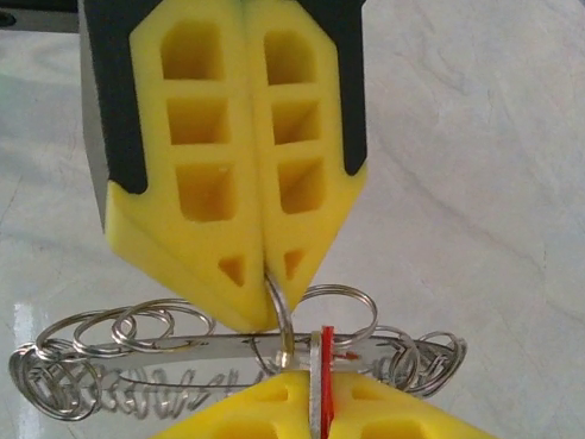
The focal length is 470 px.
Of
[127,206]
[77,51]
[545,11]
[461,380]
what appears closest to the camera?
[127,206]

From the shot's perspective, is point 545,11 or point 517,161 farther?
point 545,11

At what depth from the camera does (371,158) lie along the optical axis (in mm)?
428

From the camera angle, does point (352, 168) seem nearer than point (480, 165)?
Yes

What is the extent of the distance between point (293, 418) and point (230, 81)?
57 millimetres

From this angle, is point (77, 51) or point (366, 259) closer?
point (366, 259)

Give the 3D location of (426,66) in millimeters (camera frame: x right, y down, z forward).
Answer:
(145, -166, 498)

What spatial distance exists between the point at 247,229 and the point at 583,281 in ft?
1.287

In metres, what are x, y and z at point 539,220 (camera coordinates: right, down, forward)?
(0.222, 0.001, 0.408)

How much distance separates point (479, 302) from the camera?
1.193 ft

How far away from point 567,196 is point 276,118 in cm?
42.5

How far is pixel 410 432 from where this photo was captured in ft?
0.227

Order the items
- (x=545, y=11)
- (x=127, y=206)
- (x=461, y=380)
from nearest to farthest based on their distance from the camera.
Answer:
(x=127, y=206), (x=461, y=380), (x=545, y=11)

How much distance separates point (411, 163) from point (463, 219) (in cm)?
7.0

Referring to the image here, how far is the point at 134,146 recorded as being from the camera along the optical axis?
3.00 inches

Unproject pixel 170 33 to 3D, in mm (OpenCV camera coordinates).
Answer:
(-20, -31, 79)

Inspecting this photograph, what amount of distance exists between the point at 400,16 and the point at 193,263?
53.5cm

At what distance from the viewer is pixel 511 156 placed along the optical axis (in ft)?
1.457

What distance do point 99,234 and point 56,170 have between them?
74mm

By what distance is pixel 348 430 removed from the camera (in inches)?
2.67

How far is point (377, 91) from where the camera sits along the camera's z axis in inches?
18.56

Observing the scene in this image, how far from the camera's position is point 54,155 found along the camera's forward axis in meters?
0.401

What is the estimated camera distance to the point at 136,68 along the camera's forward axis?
0.076 meters
